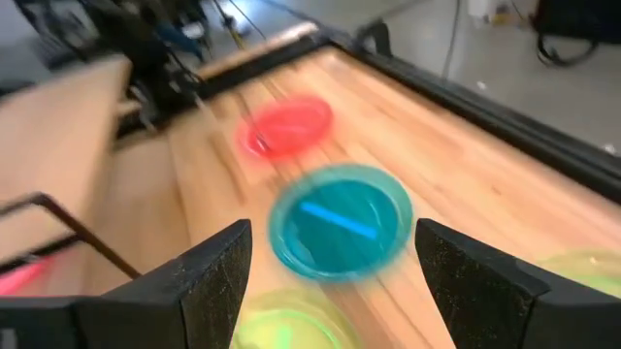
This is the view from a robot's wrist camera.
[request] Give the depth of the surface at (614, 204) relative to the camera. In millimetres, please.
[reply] 293
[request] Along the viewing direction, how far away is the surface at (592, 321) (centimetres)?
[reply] 4.8
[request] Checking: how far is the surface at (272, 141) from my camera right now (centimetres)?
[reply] 49.2
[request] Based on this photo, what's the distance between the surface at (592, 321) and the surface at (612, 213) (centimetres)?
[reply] 33.6
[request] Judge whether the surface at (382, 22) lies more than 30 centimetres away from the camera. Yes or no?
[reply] yes
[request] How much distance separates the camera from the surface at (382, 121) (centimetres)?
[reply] 46.3
